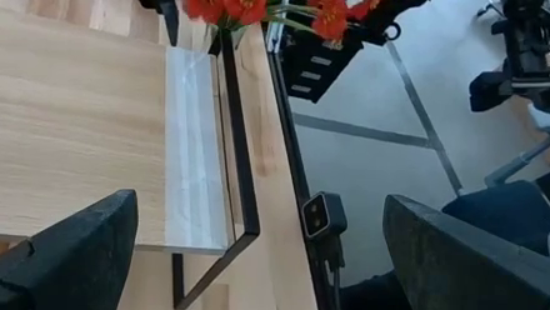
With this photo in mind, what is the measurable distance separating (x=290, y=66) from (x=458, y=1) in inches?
142.89

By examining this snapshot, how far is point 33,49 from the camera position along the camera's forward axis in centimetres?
29.6

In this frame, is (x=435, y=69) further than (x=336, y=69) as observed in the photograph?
Yes

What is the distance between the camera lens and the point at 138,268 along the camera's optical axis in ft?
1.270

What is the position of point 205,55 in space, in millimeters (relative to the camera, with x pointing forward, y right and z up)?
(387, -68, 97)

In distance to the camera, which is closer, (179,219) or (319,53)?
(179,219)

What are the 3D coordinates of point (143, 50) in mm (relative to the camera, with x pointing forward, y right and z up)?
(351, -119, 94)

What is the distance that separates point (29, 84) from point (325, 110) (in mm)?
1922

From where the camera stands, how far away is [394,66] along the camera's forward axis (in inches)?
106.65

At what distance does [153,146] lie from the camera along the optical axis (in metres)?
0.301

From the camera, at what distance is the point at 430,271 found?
0.095 m

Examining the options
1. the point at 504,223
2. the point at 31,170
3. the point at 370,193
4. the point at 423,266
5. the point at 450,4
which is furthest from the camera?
the point at 450,4

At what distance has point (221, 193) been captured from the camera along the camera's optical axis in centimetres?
30.5

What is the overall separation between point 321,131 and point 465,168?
922 millimetres

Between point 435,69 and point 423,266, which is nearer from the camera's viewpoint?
point 423,266

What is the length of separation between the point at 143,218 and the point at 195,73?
0.156m

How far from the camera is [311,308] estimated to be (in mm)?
454

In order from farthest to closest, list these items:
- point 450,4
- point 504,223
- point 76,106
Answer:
1. point 450,4
2. point 504,223
3. point 76,106

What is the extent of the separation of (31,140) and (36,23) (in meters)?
0.117

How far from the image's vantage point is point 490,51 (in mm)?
3504

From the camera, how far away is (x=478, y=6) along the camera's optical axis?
3.982 meters

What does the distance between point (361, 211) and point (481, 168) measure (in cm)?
102.2

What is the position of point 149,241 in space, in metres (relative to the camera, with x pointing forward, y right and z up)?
(0.259, -0.083, -0.057)
